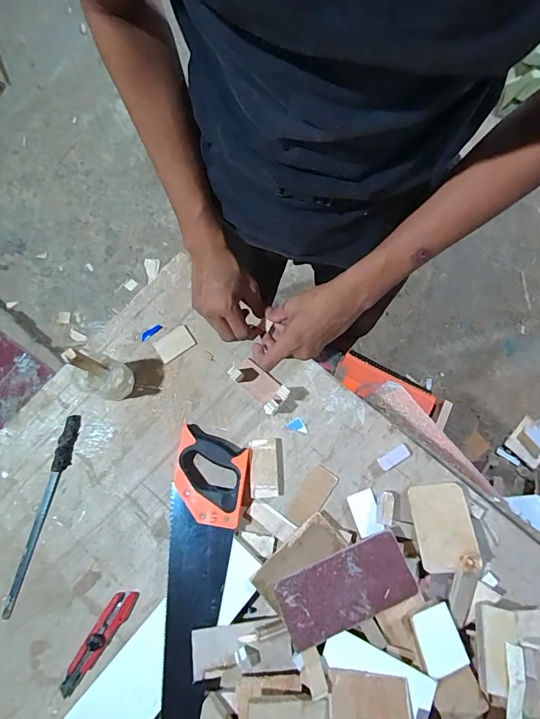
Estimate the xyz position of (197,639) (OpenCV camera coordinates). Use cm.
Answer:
(-10.5, 40.3, 56.7)

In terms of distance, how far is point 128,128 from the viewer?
5.265 feet

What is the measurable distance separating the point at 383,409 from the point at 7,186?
1.631 metres

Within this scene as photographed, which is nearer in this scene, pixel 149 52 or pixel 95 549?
pixel 149 52

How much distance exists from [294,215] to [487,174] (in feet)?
0.614

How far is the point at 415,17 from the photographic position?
0.219 metres

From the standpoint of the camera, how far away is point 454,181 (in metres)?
0.392

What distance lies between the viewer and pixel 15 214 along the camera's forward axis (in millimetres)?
1499

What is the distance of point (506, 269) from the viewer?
4.830 feet

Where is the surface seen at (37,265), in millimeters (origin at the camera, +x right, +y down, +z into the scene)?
(-861, -347, 1461)

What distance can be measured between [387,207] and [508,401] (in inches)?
48.45

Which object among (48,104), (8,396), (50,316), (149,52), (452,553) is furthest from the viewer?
(48,104)

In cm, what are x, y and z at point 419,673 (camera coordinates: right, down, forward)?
(19.9, 41.8, 52.5)

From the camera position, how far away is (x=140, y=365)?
0.697 meters

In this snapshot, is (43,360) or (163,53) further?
(43,360)

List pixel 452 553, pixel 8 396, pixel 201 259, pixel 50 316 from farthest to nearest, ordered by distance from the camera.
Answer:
pixel 50 316 > pixel 8 396 > pixel 452 553 > pixel 201 259

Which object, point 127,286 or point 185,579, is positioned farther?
point 127,286

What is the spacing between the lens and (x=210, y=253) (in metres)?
0.502

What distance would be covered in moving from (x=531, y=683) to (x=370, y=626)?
0.709ft

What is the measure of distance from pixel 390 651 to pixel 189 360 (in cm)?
52.8

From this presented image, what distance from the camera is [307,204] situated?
403mm

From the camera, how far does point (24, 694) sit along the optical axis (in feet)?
1.908

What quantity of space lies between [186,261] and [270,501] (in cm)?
44.6
